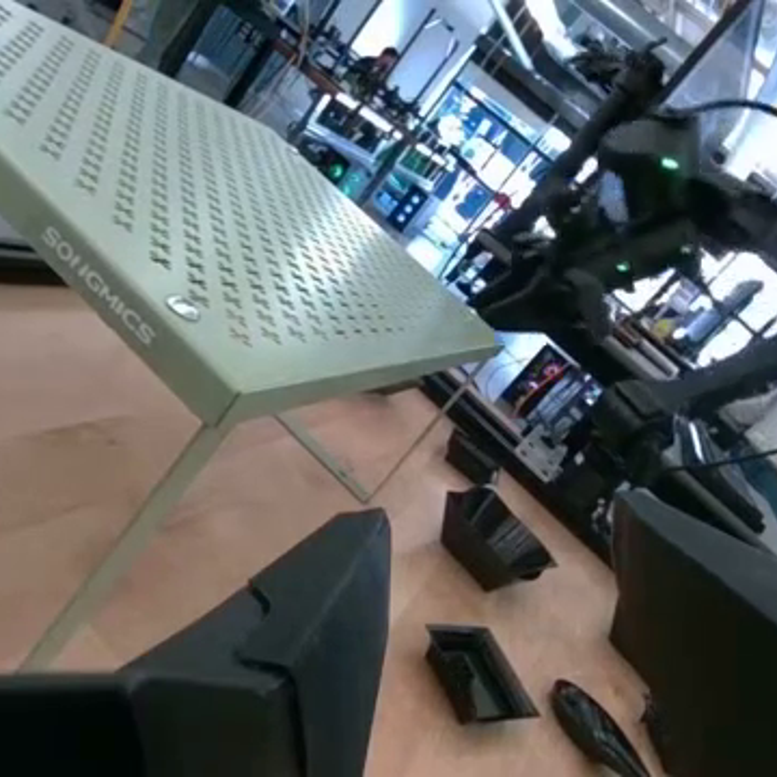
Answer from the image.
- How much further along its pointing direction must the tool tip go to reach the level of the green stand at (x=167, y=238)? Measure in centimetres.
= 11.2
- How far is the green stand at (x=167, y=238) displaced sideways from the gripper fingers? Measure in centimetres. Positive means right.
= -8.8
